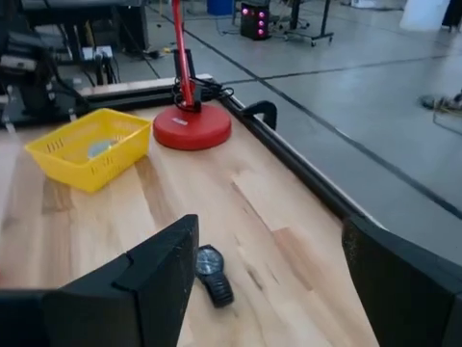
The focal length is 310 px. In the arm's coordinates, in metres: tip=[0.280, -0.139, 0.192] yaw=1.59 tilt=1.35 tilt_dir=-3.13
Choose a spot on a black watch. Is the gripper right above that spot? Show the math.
Black watch: pixel (210, 260)
Spot straight below the gripper: below the image
Error right in the image ≈ -0.038 m
Error up in the image ≈ 0.149 m
Image right, in the arm's axes = (cos(yaw), sin(yaw)) = (cos(1.59), sin(1.59)) = (-0.019, 1.000)
Image up, in the arm's axes = (-sin(yaw), cos(yaw)) = (-1.000, -0.019)
Move = error right · image right + error up · image up = -0.038 · (-0.019, 1.000) + 0.149 · (-1.000, -0.019) = (-0.148, -0.041) m
Goal = tip + move = (0.280, -0.139) + (-0.148, -0.041) = (0.132, -0.180) m
Distance to move = √((-0.148)² + (-0.041)²) = 0.154 m
Lined up (within 0.02 m)? 0.154 ≥ 0.02, so no
